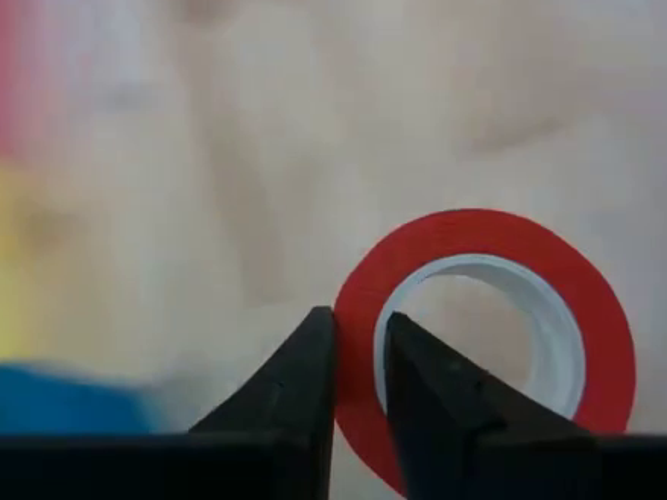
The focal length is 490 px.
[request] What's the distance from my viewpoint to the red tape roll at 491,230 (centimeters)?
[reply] About 10.9 centimeters from the camera.
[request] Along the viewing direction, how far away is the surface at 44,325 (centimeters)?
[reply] Maybe 23.0 centimeters.
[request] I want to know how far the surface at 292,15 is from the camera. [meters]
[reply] I'd estimate 0.204 meters.
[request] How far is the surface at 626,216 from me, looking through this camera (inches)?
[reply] I'd estimate 5.5 inches.
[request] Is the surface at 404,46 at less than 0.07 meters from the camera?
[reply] no
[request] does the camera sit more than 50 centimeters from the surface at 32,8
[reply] no
